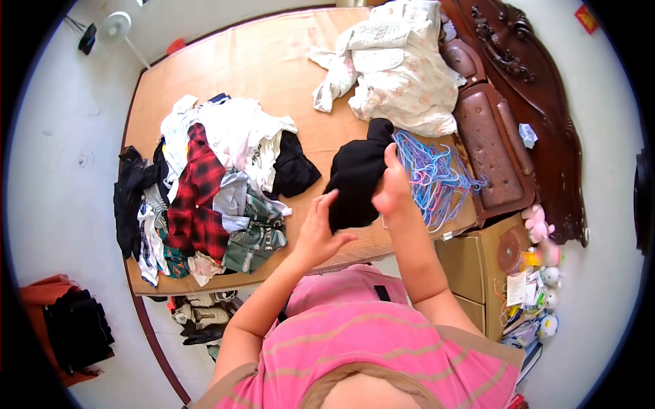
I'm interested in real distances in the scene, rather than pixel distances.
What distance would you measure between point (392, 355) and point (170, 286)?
1.066 m

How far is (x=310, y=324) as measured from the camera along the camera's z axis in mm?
273

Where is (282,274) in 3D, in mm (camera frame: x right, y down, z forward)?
(-84, 131, 362)

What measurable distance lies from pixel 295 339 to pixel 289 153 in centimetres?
76.1

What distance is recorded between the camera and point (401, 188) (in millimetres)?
312

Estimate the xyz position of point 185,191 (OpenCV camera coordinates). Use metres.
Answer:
(-0.554, -0.042, 0.677)

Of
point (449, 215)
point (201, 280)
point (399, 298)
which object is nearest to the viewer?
point (399, 298)

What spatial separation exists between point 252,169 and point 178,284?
67.7 centimetres

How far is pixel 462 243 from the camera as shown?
0.909m

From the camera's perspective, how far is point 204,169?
2.415ft

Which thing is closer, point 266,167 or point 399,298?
point 399,298

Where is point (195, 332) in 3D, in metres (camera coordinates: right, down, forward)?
(-0.813, 0.799, 0.911)

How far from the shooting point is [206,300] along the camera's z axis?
907 mm

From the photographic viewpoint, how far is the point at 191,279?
0.779 meters

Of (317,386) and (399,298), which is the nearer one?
(317,386)

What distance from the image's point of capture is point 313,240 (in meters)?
0.378

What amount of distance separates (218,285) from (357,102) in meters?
1.065

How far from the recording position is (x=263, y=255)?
82.3 cm

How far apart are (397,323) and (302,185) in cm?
71.3

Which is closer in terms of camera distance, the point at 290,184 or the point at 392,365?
the point at 392,365

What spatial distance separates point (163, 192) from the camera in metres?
0.756

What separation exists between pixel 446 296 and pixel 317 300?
0.841ft

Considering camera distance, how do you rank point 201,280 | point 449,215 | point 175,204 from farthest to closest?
point 449,215, point 201,280, point 175,204
